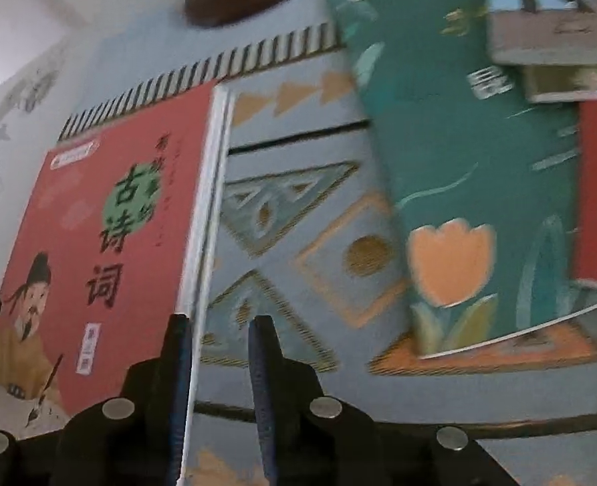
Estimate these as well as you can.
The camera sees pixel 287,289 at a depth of seventeen centimetres.
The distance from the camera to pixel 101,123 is twenty-nine centimetres.
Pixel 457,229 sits fourteen centimetres from the camera.
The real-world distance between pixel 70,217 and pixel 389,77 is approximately twenty centimetres.
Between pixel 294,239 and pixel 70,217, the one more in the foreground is pixel 294,239.
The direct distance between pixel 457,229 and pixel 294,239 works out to seven centimetres.
